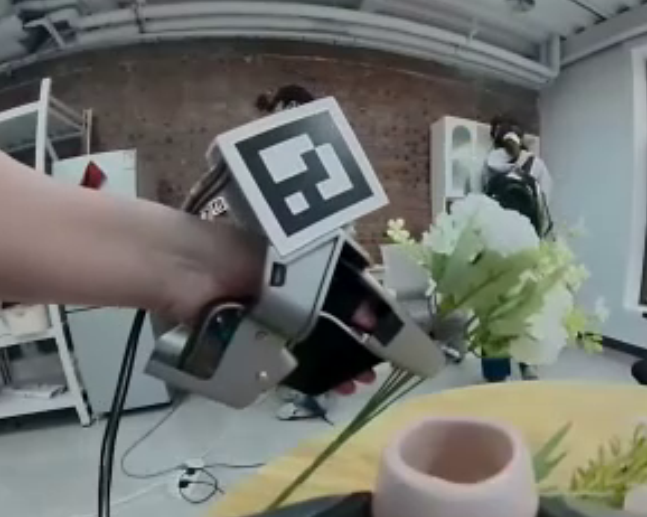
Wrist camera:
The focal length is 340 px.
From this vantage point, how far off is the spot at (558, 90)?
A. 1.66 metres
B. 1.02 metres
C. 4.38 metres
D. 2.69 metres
D
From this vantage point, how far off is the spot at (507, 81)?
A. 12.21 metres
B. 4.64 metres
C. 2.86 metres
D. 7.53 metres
C
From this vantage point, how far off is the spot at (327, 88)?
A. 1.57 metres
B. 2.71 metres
B
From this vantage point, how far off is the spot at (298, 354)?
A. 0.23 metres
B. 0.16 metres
A
